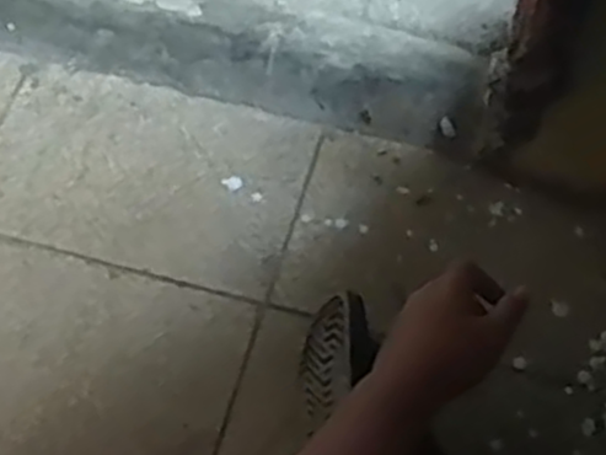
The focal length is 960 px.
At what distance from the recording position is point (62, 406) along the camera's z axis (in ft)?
2.667

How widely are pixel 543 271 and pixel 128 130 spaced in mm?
424

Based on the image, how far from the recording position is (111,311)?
85.6 cm

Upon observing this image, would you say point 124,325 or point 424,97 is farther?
point 424,97

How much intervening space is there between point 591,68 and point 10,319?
21.83 inches

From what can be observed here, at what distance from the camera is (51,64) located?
996 mm

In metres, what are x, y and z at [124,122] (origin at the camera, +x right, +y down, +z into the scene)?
(-0.176, -0.103, 0.964)

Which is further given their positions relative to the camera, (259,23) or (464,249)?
(259,23)

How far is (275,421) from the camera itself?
0.801m

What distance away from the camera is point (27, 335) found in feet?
2.775

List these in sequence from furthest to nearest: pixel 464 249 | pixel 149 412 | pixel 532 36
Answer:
pixel 464 249 > pixel 149 412 > pixel 532 36

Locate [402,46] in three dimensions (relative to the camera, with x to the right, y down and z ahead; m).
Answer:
(0.102, -0.185, 1.001)

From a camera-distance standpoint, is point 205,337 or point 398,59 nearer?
point 205,337

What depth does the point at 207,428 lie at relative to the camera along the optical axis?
803 mm

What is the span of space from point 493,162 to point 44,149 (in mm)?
440

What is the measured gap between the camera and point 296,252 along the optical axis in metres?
0.889

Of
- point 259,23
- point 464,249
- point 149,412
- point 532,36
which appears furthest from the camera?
point 259,23

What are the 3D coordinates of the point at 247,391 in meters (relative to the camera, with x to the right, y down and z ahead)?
(-0.048, 0.141, 0.820)

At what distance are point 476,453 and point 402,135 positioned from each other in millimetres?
330

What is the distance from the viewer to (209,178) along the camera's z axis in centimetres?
93.4

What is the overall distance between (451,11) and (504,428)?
0.467m

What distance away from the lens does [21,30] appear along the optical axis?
101.1 cm

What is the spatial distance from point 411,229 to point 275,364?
189 mm
